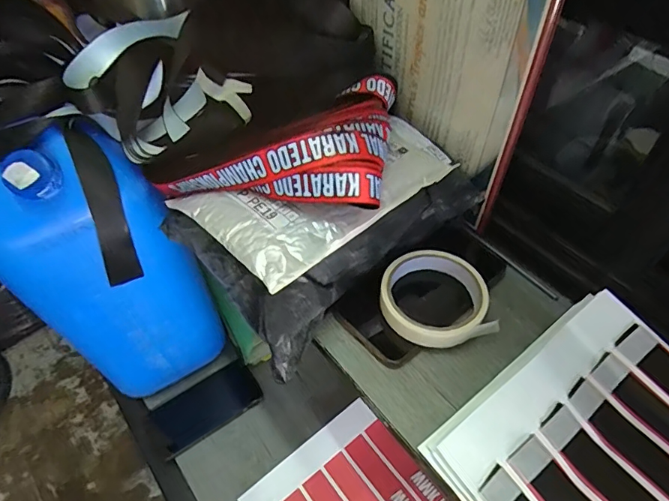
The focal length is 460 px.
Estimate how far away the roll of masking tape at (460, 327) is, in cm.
40.8
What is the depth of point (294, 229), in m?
0.384
